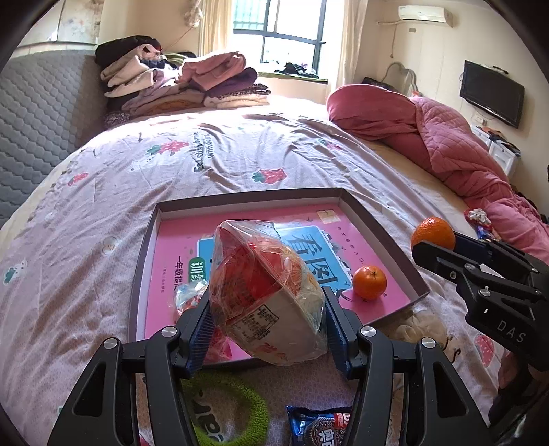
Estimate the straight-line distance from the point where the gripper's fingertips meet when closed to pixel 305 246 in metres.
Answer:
0.147

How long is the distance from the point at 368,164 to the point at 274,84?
248.4 centimetres

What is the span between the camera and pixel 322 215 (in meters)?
0.320

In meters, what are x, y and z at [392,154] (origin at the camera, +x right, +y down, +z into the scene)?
(0.443, -0.294, 0.642)

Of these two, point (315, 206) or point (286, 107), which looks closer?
point (315, 206)

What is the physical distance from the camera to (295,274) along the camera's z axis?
0.276 feet

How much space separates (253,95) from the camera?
39.13 inches

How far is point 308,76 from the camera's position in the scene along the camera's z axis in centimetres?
228.9

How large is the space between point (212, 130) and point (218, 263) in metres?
0.611

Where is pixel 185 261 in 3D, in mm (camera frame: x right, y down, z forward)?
(-101, 31, 235)

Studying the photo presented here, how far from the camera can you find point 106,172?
1.236 ft

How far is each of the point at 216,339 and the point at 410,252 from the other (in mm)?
293

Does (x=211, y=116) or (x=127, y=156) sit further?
(x=211, y=116)

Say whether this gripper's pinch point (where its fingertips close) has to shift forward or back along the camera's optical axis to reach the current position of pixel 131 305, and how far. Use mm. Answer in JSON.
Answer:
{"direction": "forward", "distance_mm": 22}

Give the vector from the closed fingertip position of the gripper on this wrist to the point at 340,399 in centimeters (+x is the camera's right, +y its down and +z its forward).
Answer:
(5.8, 10.4, 0.1)

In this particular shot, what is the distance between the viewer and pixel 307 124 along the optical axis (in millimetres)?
702

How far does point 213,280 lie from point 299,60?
3758 mm

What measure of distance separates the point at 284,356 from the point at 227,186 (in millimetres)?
333

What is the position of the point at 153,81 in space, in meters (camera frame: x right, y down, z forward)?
(-0.617, -0.807, 0.758)

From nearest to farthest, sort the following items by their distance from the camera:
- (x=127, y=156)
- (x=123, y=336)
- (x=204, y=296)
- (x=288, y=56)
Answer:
(x=204, y=296) < (x=123, y=336) < (x=127, y=156) < (x=288, y=56)

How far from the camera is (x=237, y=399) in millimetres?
125

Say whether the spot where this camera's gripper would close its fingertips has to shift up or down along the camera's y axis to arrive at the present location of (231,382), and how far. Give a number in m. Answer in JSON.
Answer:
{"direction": "down", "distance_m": 0.072}

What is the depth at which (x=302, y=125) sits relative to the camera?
698mm

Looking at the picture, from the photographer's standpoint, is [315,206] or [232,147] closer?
[315,206]

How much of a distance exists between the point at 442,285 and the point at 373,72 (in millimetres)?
3478

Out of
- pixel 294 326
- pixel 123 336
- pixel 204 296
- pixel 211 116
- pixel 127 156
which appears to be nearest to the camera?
pixel 294 326

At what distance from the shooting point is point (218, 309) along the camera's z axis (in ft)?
0.279
